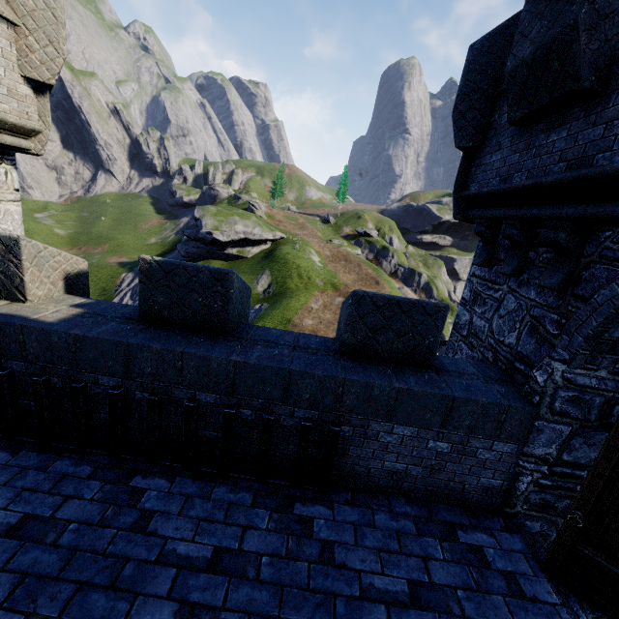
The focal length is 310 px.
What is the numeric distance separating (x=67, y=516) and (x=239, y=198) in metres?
65.3

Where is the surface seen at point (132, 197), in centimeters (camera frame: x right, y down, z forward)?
(-4319, -2718, 7531)

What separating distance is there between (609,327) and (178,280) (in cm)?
521

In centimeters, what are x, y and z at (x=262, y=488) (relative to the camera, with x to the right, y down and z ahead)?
(-63, 241, 415)

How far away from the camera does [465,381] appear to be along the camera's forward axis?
4.29 m

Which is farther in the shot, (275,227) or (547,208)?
(275,227)

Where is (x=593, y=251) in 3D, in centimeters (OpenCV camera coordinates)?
(333, -68, 363)

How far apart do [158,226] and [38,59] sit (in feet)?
222

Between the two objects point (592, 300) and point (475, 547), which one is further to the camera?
point (475, 547)

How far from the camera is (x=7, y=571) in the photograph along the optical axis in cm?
290

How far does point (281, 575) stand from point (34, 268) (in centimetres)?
523

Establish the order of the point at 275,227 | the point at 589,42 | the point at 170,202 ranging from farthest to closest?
the point at 170,202 → the point at 275,227 → the point at 589,42

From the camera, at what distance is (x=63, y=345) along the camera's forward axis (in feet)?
13.2

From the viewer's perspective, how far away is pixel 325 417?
4.09 metres

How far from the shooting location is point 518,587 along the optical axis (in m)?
3.45

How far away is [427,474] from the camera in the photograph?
425 centimetres

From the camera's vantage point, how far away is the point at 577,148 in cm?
350

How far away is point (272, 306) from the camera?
34094 millimetres

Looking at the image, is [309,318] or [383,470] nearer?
[383,470]

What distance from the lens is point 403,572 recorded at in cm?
340

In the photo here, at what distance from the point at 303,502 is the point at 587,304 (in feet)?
13.7

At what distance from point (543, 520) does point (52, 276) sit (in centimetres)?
812

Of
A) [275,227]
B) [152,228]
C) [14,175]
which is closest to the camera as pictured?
[14,175]
